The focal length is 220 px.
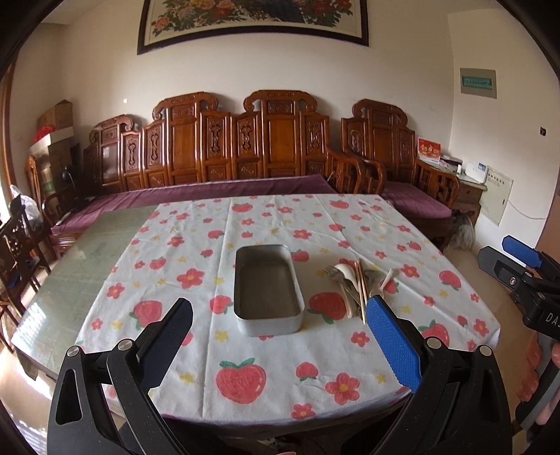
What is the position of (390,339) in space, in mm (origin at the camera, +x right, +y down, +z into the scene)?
(51, 47, 82)

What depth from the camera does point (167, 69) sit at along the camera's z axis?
1075 mm

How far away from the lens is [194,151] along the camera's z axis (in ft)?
4.466

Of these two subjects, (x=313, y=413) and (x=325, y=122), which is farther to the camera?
(x=325, y=122)

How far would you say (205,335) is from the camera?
35.0 cm

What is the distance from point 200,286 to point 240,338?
0.167 meters

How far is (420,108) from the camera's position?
52.94 inches

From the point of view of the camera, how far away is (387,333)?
0.086 m

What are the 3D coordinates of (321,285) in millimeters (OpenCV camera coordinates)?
(92, 105, 465)

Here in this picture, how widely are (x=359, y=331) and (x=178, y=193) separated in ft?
4.205

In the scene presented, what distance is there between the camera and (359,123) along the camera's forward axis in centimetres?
139.3

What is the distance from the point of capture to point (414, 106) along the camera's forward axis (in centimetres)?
134.2

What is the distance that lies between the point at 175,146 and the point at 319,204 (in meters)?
1.170

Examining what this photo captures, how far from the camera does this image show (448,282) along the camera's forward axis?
446 millimetres

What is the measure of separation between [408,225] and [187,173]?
1.410m

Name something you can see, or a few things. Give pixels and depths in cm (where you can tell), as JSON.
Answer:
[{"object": "table", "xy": [87, 265]}, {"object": "carved wooden bench", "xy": [244, 147], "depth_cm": 139.3}, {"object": "strawberry-print tablecloth", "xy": [244, 381], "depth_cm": 28.0}]

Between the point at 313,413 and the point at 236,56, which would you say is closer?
the point at 313,413

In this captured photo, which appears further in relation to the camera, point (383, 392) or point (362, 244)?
point (362, 244)
